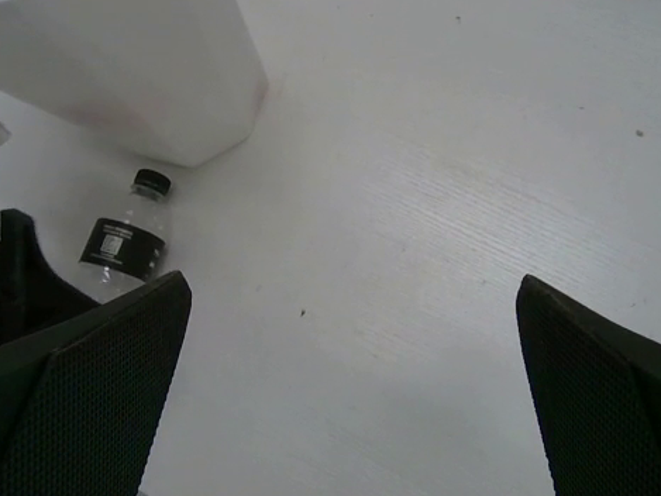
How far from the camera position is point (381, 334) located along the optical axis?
485 mm

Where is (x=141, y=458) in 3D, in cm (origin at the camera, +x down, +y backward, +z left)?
(4.7, -12.9, 4.2)

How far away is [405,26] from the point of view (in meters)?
0.544

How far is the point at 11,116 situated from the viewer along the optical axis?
0.625 metres

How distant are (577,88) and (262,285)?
346 mm

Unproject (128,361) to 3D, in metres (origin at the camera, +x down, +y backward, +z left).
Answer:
(0.024, -0.120, 0.042)

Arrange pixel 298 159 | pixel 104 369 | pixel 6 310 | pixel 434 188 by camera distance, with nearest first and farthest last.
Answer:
pixel 104 369
pixel 6 310
pixel 434 188
pixel 298 159

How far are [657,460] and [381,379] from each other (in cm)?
41.2

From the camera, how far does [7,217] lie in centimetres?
34.1

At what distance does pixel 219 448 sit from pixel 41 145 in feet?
1.220

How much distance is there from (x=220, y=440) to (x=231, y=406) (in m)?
0.030

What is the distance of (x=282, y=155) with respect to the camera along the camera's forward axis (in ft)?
1.782

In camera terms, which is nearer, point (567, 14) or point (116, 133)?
point (116, 133)

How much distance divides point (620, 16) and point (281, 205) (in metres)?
0.373

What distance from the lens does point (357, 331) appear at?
49.1 centimetres

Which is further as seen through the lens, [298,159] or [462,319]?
[298,159]

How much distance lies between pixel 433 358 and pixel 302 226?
0.559ft

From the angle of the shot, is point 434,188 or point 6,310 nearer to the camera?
point 6,310

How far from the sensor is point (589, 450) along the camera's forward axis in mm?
97

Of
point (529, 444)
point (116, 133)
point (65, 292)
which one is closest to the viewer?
point (65, 292)

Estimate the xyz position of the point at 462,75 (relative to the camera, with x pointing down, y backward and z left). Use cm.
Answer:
(-16.7, -52.0, -12.8)

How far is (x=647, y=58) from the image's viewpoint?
483mm

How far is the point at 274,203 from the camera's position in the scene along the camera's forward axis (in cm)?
53.5
